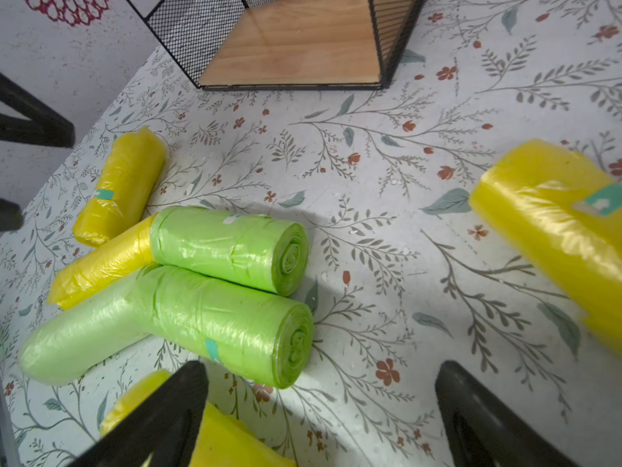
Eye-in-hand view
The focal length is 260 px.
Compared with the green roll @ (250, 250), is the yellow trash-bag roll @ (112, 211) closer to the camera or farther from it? farther
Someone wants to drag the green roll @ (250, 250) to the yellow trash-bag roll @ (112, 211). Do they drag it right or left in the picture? left
